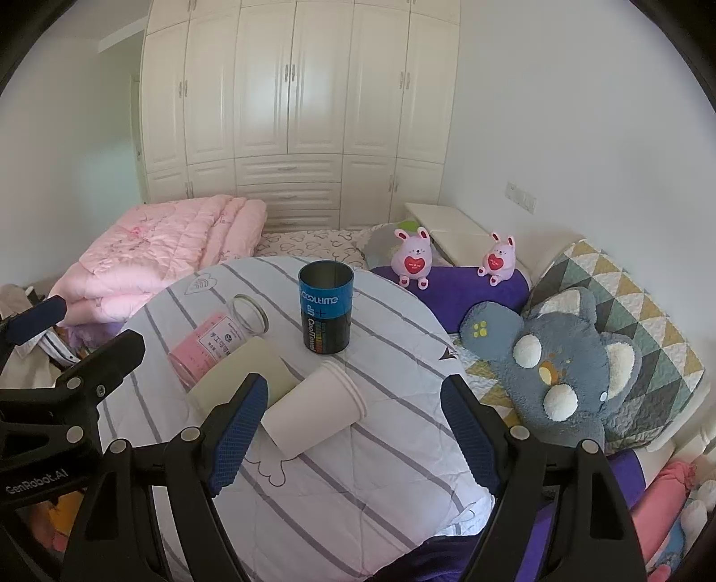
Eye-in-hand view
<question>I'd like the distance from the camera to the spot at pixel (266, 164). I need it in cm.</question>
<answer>It's roughly 174 centimetres from the lens.</answer>
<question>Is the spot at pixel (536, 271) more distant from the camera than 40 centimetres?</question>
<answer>yes</answer>
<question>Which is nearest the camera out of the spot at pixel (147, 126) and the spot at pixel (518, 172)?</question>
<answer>Closer: the spot at pixel (518, 172)</answer>
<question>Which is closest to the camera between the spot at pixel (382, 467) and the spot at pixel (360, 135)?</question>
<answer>The nearer one is the spot at pixel (382, 467).</answer>
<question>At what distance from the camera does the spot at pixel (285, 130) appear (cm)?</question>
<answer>Its depth is about 161 centimetres.</answer>
